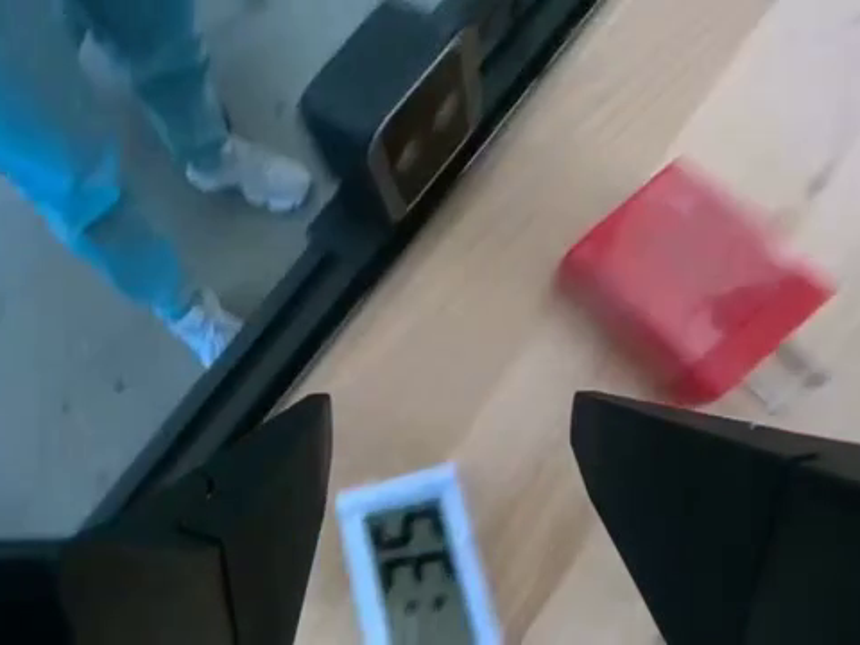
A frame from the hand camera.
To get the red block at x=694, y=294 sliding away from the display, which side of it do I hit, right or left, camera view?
Left.
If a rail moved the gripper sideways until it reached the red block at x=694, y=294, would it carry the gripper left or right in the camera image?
Right.
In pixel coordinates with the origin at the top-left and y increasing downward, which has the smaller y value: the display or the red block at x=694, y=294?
The red block.
